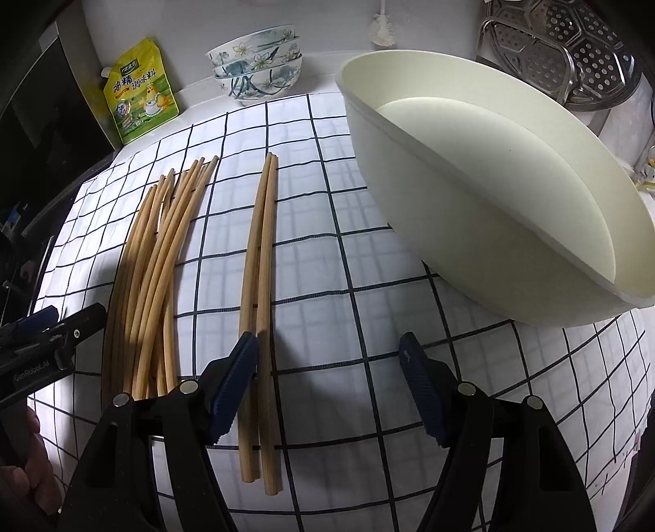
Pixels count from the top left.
From the camera's viewpoint, the closer of the cream oval tray at <491, 196> and pixel <426, 192> is the cream oval tray at <491, 196>.
The camera's distance to pixel <296, 466> comes out to 9.8 centimeters.
The range from the camera to pixel <335, 366> is 12.2 centimeters.
The camera sees pixel <125, 352> at a depth of 12.3 centimeters.
The camera's distance to pixel <268, 168> comes out to 19.1 centimeters.
